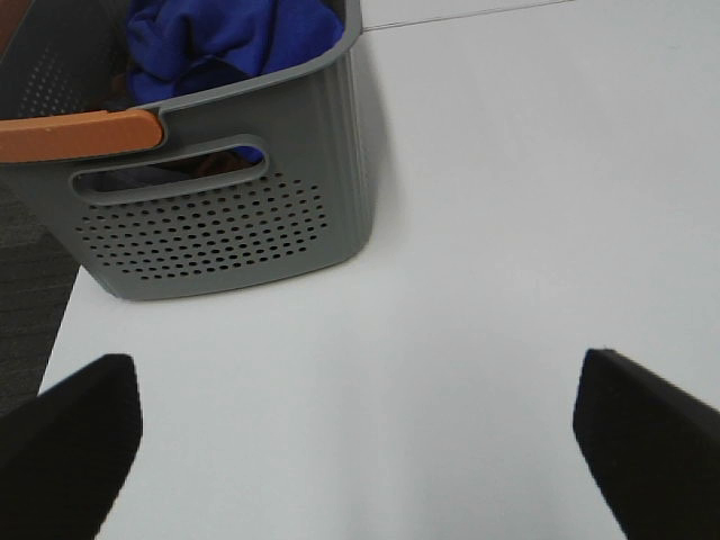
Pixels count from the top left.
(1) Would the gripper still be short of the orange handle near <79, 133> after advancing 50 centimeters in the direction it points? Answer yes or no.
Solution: no
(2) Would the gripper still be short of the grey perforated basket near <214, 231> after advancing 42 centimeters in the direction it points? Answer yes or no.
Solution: no
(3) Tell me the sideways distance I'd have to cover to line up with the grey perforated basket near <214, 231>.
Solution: Roughly 9.6 centimeters to the left for the grey perforated basket near <214, 231>.
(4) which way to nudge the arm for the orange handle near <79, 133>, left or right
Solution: My answer: left.
